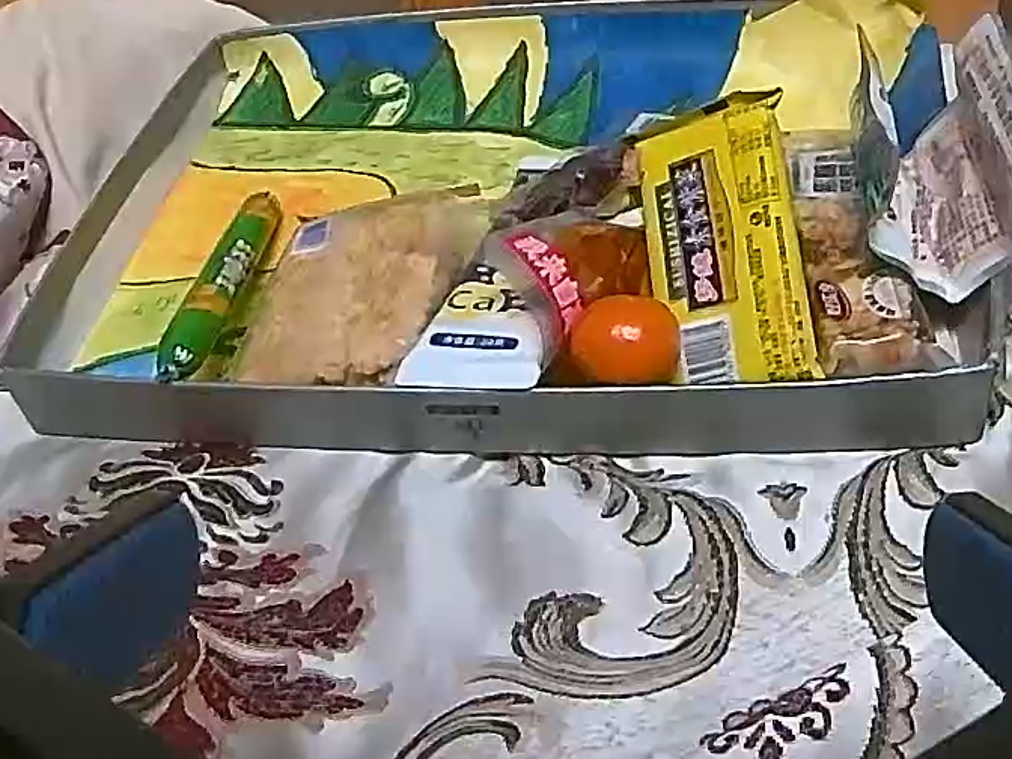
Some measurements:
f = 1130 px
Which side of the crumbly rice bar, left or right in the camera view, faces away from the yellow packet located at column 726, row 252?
left

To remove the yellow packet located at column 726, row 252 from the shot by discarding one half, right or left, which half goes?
right

